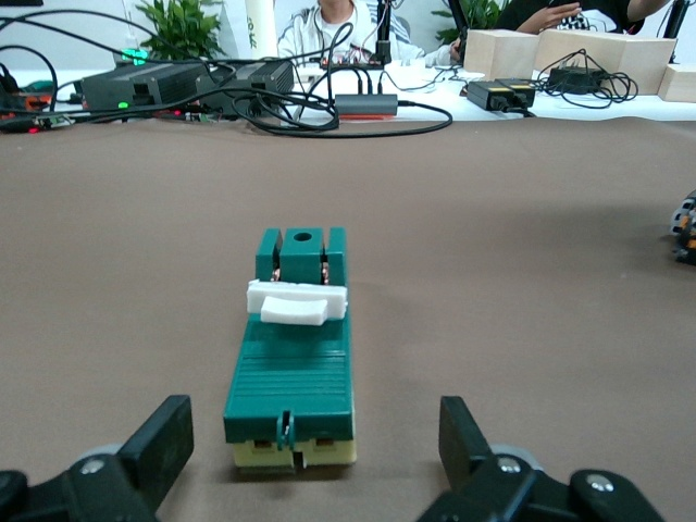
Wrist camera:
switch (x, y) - (295, 349)
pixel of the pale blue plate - not in view
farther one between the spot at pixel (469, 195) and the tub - not in view
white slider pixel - (295, 301)
